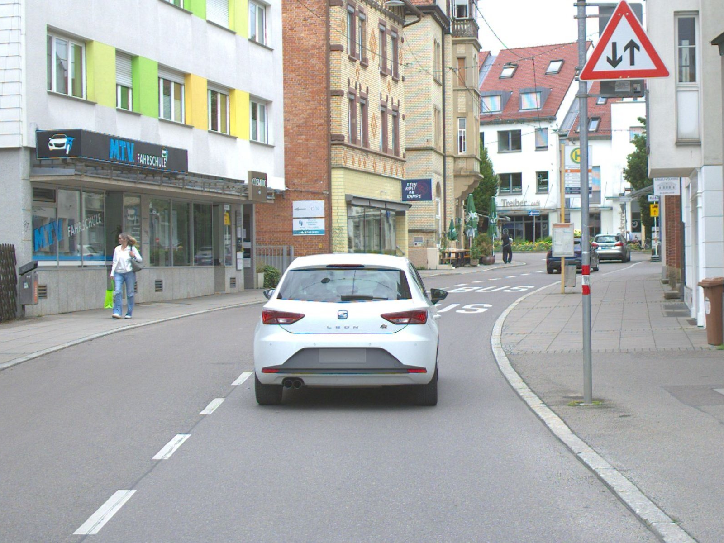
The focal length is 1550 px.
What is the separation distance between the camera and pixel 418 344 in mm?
13738

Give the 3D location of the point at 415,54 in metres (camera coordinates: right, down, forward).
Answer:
(2.26, -9.14, 65.61)

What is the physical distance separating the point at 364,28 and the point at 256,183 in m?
17.5

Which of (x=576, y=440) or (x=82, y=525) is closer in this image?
(x=82, y=525)

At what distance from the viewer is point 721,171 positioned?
2497 centimetres

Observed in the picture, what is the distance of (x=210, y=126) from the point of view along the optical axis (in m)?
41.5

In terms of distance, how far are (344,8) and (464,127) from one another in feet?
68.4

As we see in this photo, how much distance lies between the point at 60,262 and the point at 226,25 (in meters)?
12.4

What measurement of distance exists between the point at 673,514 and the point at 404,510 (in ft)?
5.13

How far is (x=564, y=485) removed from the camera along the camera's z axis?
9987 mm

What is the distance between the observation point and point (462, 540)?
8.40 metres

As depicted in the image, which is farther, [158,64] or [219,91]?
[219,91]

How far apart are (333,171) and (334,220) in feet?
5.81

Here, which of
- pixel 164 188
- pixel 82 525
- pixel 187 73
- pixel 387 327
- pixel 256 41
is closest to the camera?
pixel 82 525

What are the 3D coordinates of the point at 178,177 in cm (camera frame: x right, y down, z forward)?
(-431, -218, 3636)

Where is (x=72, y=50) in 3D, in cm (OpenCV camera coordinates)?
(-626, -474, 3354)

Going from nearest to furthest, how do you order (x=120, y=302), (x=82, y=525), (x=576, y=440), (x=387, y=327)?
(x=82, y=525)
(x=576, y=440)
(x=387, y=327)
(x=120, y=302)

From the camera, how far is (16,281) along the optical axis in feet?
101

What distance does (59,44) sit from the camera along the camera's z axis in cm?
3249

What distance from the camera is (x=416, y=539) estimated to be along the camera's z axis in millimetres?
8283

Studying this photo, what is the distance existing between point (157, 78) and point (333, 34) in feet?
63.7

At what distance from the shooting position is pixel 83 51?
112 feet

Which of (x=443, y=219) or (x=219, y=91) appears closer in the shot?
(x=219, y=91)
